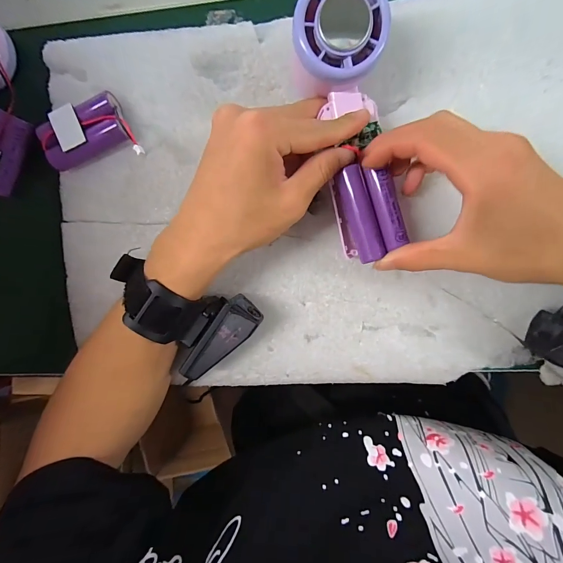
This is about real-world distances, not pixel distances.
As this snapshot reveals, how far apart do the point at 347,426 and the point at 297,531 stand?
7.7 centimetres

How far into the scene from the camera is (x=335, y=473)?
0.217 metres

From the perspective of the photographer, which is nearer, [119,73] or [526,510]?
[526,510]

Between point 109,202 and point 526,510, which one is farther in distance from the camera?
point 109,202

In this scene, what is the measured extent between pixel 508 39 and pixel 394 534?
33.4 centimetres

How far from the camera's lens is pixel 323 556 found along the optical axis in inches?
6.89

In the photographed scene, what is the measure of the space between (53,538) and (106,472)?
1.63 inches

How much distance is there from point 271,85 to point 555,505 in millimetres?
319

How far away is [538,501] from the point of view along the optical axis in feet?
0.567

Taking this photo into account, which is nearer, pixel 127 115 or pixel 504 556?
pixel 504 556

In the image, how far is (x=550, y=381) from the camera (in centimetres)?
23.8

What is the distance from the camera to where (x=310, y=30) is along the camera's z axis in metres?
0.182

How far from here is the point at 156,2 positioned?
259mm

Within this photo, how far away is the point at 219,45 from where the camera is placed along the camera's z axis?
0.239 m

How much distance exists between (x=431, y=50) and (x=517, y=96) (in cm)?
6.9

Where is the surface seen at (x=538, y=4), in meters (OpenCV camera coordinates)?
(0.176, -0.189, 0.214)

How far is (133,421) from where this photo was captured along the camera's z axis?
0.233 meters

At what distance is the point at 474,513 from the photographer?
0.185 meters

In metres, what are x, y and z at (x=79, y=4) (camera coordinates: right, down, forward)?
(-0.169, -0.232, 0.263)

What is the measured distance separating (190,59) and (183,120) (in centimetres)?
4.5

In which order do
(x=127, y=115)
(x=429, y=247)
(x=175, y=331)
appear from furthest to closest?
(x=127, y=115) > (x=175, y=331) > (x=429, y=247)

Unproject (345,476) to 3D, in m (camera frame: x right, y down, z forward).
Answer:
(0.044, 0.134, 0.215)

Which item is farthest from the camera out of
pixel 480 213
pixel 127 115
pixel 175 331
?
pixel 127 115
